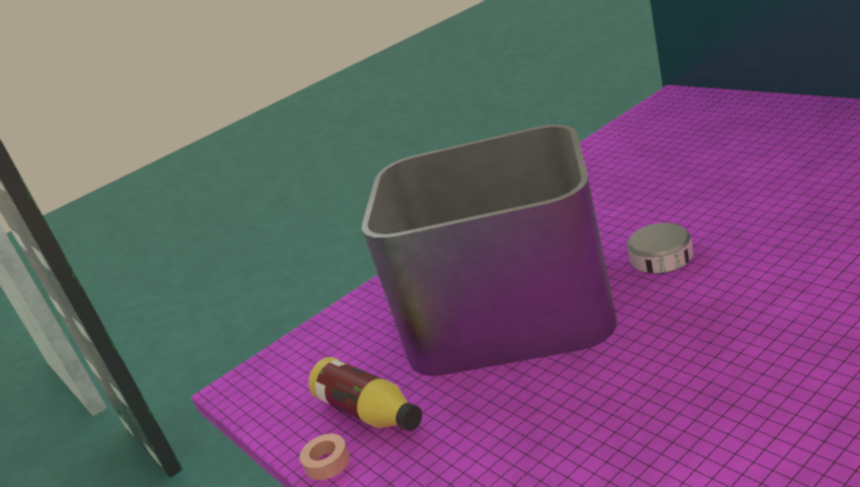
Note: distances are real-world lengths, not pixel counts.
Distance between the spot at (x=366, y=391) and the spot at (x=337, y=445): 7.0 cm
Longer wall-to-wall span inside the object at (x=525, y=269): 26.1 cm
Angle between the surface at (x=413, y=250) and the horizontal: 90 degrees
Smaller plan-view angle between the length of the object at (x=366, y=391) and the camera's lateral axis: 45 degrees
